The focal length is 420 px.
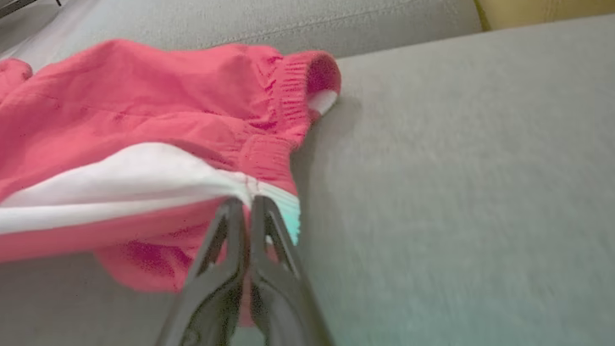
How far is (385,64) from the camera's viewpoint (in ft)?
0.942

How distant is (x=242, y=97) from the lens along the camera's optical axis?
21.2cm

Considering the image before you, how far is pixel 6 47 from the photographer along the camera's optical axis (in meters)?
1.820

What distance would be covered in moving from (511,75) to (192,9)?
1.276 feet

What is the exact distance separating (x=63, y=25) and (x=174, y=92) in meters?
2.047

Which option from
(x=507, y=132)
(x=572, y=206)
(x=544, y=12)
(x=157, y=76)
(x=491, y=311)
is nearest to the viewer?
(x=491, y=311)

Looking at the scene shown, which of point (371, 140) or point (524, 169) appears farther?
point (371, 140)

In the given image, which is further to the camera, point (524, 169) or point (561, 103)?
point (561, 103)

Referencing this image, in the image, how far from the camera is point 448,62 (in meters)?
0.269

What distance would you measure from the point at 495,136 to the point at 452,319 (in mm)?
96

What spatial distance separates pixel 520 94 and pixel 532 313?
0.125 meters

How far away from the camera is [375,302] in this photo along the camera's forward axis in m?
0.147

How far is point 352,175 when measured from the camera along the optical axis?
0.196 meters

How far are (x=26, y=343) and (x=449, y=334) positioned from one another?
0.163 meters

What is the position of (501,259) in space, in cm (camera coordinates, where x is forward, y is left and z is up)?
(15.2, -6.5, -3.0)

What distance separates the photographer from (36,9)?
2212 mm

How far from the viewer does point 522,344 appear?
0.430 feet

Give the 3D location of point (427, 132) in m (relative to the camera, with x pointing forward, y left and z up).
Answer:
(0.211, -0.056, 0.019)

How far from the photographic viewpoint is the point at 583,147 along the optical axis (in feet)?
0.613

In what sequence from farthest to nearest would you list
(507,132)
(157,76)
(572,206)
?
(157,76)
(507,132)
(572,206)

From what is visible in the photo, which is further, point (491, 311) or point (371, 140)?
point (371, 140)

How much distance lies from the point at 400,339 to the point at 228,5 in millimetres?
451

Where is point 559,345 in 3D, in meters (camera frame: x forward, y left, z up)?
(0.130, -0.072, -0.050)
